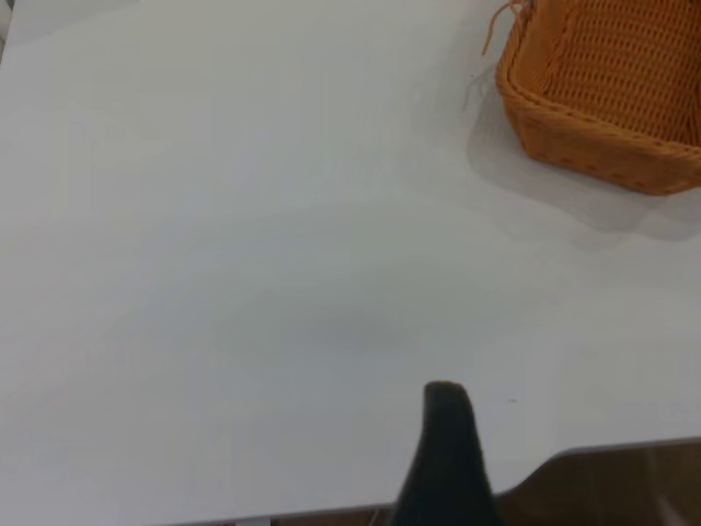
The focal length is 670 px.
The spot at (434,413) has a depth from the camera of 4.4 inches.
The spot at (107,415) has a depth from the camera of 18.7 inches.
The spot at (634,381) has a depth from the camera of 18.8 inches.
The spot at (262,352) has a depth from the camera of 19.4 inches.
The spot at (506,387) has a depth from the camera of 18.8 inches.
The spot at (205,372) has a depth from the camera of 19.2 inches.
